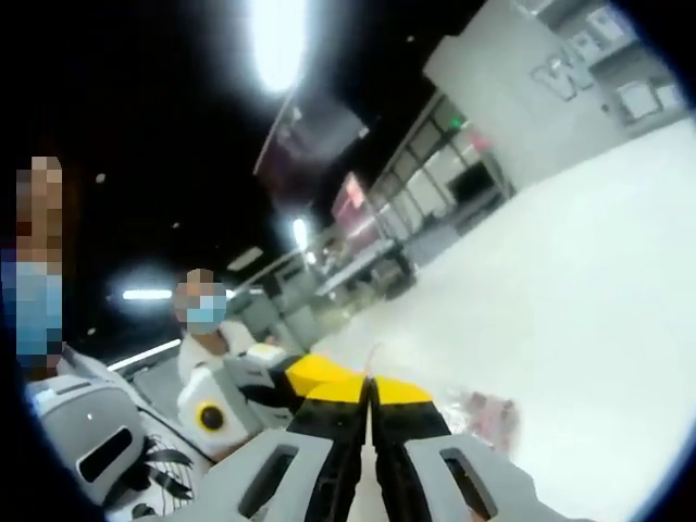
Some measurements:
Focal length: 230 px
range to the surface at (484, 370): 18 cm
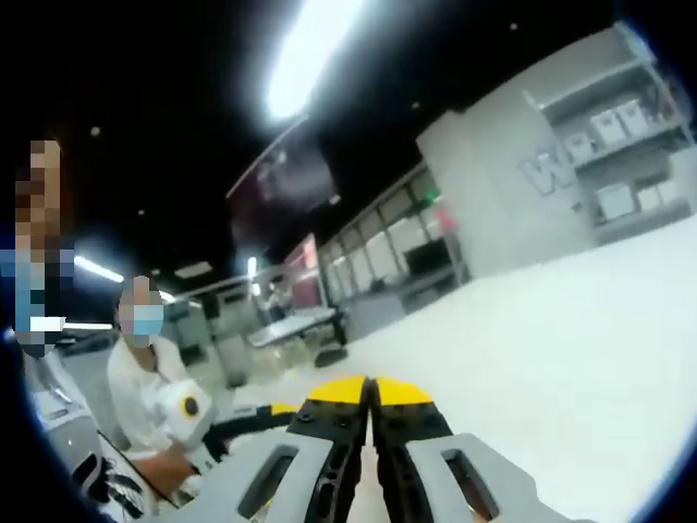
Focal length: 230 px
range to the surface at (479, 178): 284 cm
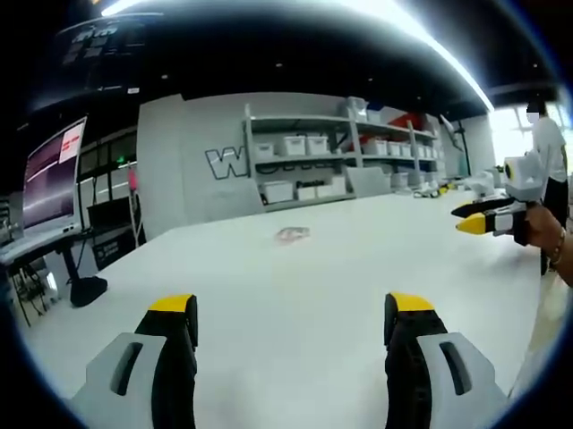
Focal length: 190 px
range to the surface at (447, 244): 28 cm
